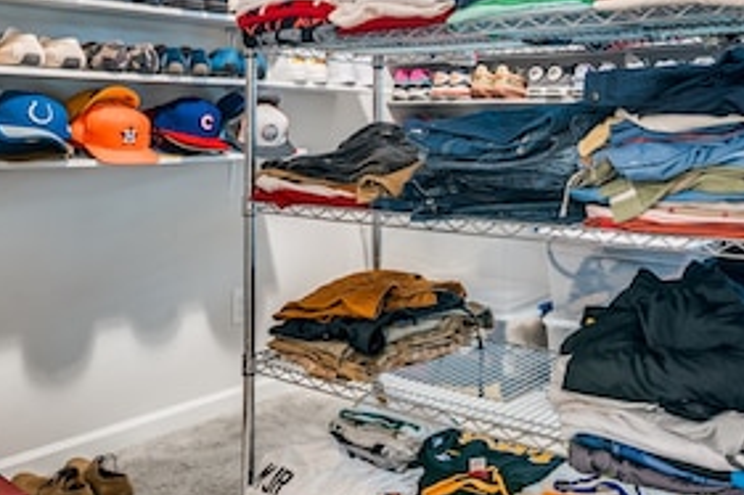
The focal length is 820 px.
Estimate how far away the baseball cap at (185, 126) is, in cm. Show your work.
Edge pixels: (150, 125), (225, 125)
Real size ≈ 23.5 cm
Size in pixels = 225 − 150 = 75 px
Depth = focal length × real size ÷ size in pixels = 820 × 23.5 ÷ 75 = 256.9 cm
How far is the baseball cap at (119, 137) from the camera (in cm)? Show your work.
Edge pixels: (70, 134), (151, 134)
Real size ≈ 23.7 cm
Size in pixels = 151 − 70 = 81 px
Depth = focal length × real size ÷ size in pixels = 820 × 23.7 ÷ 81 = 239.9 cm
